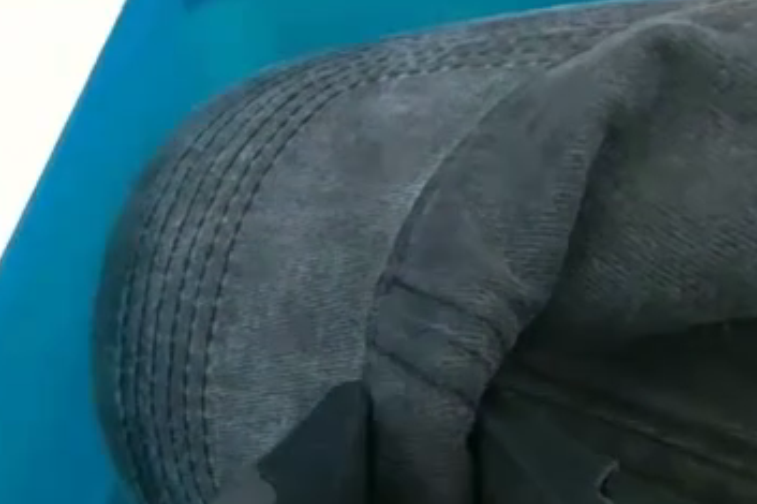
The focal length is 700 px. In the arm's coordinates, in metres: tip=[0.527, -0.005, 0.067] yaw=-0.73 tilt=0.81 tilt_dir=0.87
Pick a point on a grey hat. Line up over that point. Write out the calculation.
Grey hat: at (427, 346)
Where the gripper would land: (415, 420)
Offset right in the image ≈ 0.001 m
Offset up in the image ≈ 0.003 m
Image right, in the arm's axes = (cos(yaw), sin(yaw)) = (cos(-0.73), sin(-0.73)) = (0.745, -0.667)
Image up, in the arm's axes = (-sin(yaw), cos(yaw)) = (0.667, 0.745)
Move = offset right × image right + offset up × image up = 0.001 × (0.745, -0.667) + 0.003 × (0.667, 0.745) = (0.003, 0.002) m
Target = tip + move = (0.527, -0.005) + (0.003, 0.002) = (0.530, -0.003) m
Distance to move = √(0.003² + 0.002²) = 0.004 m
Lined up before the move (within 0.02 m)? 0.004 < 0.02, so yes
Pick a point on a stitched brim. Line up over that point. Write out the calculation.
Stitched brim: at (228, 269)
Where the gripper would land: (415, 420)
Offset right in the image ≈ -0.030 m
Offset up in the image ≈ 0.024 m
Image right, in the arm's axes = (cos(yaw), sin(yaw)) = (cos(-0.73), sin(-0.73)) = (0.745, -0.667)
Image up, in the arm's axes = (-sin(yaw), cos(yaw)) = (0.667, 0.745)
Move = offset right × image right + offset up × image up = -0.030 × (0.745, -0.667) + 0.024 × (0.667, 0.745) = (-0.006, 0.038) m
Target = tip + move = (0.527, -0.005) + (-0.006, 0.038) = (0.521, 0.033) m
Distance to move = √((-0.006)² + 0.038²) = 0.038 m
Lined up before the move (within 0.02 m)? 0.038 ≥ 0.02, so no
